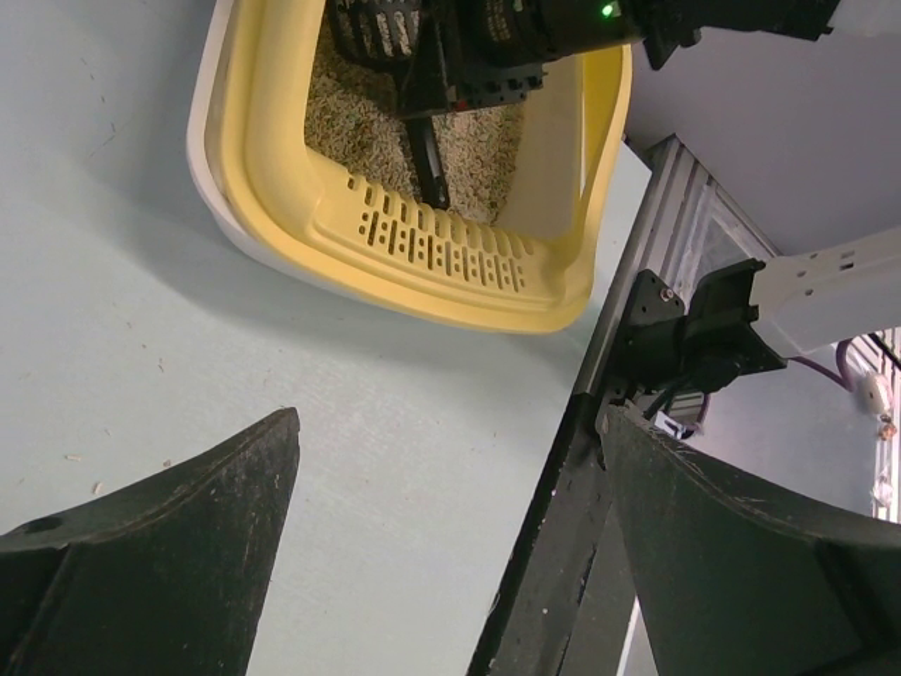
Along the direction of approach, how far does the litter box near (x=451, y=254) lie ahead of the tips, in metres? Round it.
Estimated 0.17 m.
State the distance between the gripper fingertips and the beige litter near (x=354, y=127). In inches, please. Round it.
Approximately 13 in.
